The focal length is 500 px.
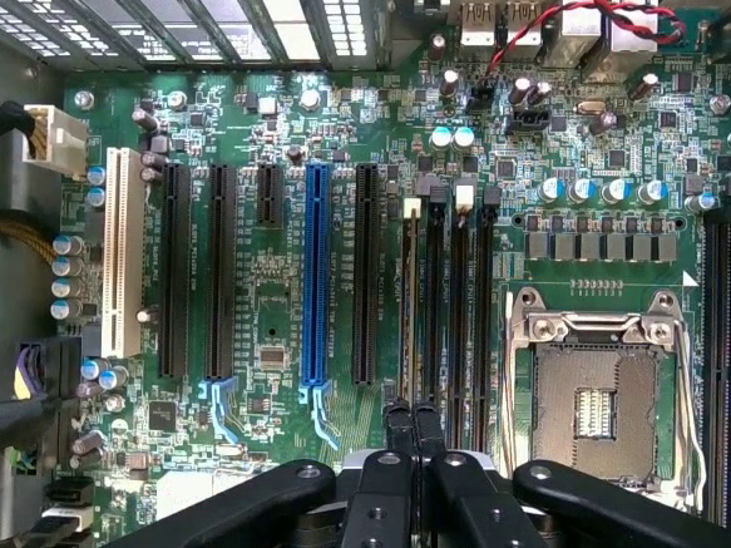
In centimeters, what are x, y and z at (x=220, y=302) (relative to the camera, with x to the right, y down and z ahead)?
(-6.0, 1.2, 20.5)

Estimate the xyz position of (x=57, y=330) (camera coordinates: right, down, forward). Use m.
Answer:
(-0.138, 0.025, 0.220)

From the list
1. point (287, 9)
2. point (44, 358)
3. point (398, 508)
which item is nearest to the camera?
point (398, 508)

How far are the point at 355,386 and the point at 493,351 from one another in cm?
6.0

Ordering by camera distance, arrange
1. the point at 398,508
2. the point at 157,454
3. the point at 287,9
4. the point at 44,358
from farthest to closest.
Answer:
the point at 157,454 → the point at 44,358 → the point at 287,9 → the point at 398,508

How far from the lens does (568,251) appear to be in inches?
7.88

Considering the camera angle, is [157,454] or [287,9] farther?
[157,454]

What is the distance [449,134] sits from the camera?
0.665ft

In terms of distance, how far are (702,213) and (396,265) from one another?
13.0cm

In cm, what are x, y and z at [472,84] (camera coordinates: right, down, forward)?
(4.6, -8.1, 21.1)

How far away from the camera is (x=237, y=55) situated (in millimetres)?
208

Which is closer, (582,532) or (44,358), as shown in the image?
(582,532)

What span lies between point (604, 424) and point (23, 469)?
0.770 ft

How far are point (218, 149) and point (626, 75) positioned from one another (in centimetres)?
17.4

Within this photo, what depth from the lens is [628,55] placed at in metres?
0.182

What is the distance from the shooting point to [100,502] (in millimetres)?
216

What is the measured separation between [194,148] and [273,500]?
0.555 ft

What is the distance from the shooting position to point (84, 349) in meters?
0.213

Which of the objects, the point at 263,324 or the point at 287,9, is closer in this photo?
the point at 287,9

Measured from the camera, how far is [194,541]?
0.257 feet

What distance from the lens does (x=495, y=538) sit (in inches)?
3.03

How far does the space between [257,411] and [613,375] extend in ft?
0.495

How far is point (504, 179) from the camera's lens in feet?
0.686
